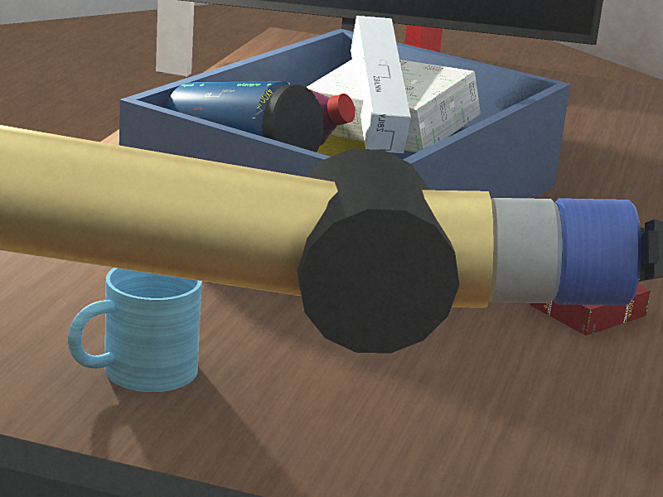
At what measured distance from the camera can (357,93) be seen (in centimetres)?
148.0

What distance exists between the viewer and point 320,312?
0.80m

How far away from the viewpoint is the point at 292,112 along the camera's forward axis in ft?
4.37

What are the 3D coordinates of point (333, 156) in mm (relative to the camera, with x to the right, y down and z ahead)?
(1, -57, 869)

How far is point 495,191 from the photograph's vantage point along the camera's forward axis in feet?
4.73

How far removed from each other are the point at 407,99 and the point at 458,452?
495 mm

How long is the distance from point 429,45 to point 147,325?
2.06 metres

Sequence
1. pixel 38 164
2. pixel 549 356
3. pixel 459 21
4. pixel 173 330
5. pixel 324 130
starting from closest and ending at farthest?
pixel 38 164, pixel 173 330, pixel 549 356, pixel 324 130, pixel 459 21

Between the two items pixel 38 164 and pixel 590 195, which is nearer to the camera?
pixel 38 164

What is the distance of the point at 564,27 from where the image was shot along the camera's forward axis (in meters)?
1.74

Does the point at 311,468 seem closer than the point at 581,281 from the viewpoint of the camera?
No

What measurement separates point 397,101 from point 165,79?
115.81 inches

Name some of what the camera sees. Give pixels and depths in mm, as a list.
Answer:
- mug (144,330): 1065 mm

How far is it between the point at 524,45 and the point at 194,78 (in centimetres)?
367.6

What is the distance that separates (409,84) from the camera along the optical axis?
4.843 ft

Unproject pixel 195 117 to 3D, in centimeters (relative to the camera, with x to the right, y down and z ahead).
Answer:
(-12.9, -12.5, 133.0)

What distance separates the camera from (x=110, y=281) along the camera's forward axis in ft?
3.58

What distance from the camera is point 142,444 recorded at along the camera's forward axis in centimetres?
101.6
